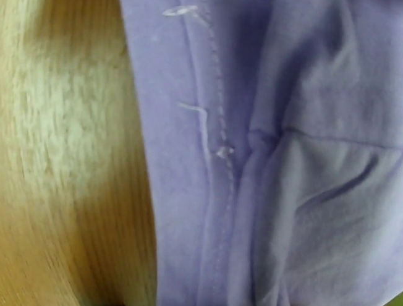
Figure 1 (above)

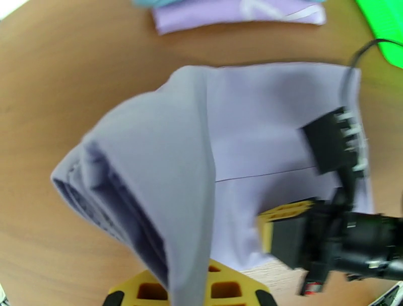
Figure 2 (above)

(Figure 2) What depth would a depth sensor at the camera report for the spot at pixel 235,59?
22.1cm
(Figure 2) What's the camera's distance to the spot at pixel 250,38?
22.0cm
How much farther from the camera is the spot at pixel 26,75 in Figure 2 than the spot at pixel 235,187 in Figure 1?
15.7cm
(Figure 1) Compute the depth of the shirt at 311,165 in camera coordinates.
6.8cm
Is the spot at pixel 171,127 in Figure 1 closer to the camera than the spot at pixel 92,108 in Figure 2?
yes
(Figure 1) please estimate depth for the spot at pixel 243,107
6.4cm
